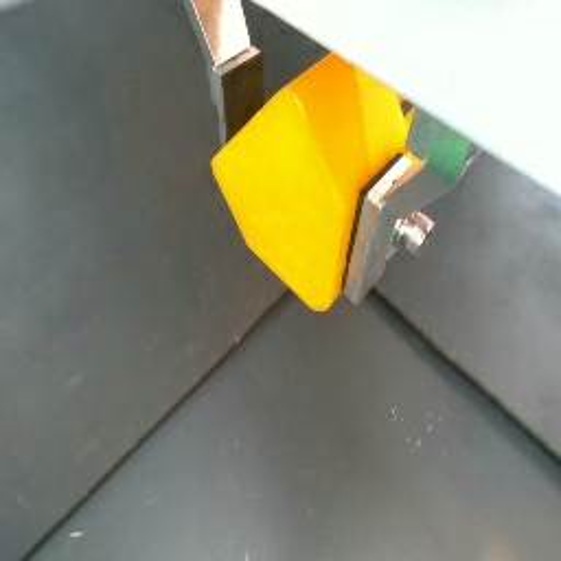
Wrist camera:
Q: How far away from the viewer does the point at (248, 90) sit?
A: 153 millimetres
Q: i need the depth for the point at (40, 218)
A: 201 millimetres
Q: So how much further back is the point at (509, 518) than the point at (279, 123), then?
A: 99 millimetres
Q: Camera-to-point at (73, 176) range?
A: 209 millimetres
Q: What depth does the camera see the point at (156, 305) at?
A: 235 millimetres
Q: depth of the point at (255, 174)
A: 136 millimetres
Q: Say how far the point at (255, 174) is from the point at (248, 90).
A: 36 millimetres
